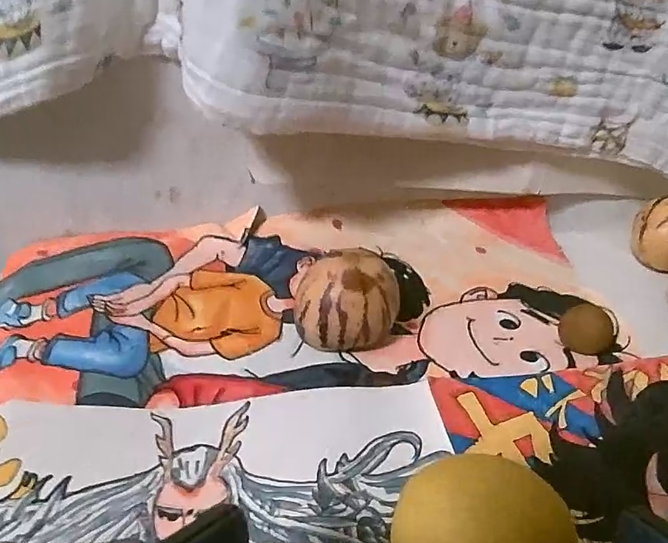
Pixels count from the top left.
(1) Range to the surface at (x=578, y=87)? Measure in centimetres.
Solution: 32.5
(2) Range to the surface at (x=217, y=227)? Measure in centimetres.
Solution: 36.9
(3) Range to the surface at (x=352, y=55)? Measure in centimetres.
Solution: 27.2
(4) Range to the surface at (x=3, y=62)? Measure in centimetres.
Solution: 25.4
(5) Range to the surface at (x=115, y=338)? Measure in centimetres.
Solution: 28.0
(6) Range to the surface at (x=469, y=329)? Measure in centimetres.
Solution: 30.2
